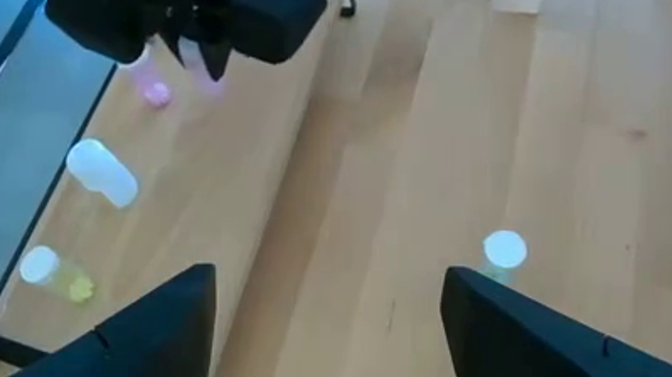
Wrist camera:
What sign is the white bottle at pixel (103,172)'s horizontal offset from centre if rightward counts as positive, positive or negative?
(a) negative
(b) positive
a

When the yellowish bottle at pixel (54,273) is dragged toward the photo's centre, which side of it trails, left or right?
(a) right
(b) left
b

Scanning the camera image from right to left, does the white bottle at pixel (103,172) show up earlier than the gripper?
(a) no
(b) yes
a

